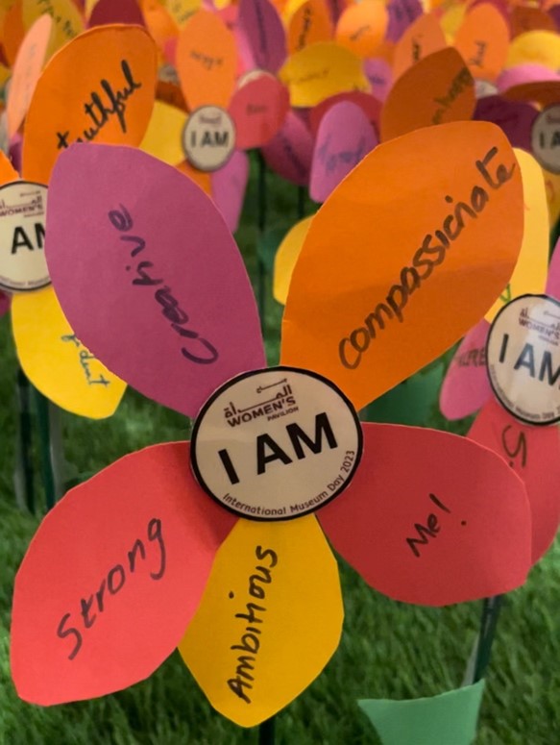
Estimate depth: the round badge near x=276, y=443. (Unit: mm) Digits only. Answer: 406
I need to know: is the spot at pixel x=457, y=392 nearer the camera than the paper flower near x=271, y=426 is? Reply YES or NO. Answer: NO.
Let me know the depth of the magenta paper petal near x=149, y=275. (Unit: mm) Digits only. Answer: 391
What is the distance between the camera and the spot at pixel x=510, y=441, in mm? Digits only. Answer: 481
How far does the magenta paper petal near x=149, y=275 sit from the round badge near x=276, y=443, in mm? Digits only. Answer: 72
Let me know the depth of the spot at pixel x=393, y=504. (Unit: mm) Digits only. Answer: 421
